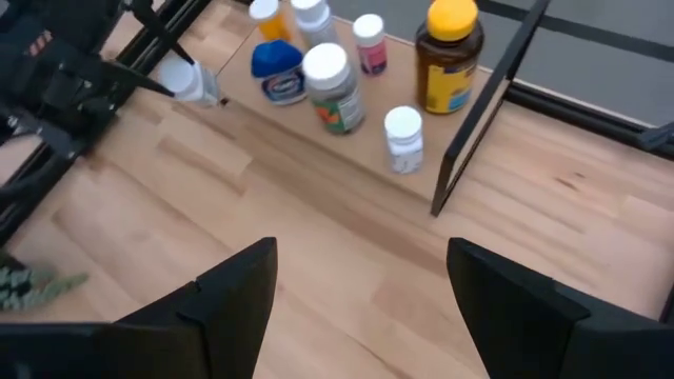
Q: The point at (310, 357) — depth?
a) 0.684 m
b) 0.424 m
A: b) 0.424 m
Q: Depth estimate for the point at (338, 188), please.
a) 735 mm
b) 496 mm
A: b) 496 mm
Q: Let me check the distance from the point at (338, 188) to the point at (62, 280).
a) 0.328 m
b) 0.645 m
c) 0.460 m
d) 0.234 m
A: c) 0.460 m
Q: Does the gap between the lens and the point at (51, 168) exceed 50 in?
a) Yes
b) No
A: b) No
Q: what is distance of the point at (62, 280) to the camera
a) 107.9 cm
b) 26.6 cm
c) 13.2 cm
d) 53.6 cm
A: d) 53.6 cm
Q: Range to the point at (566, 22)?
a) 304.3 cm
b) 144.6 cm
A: b) 144.6 cm
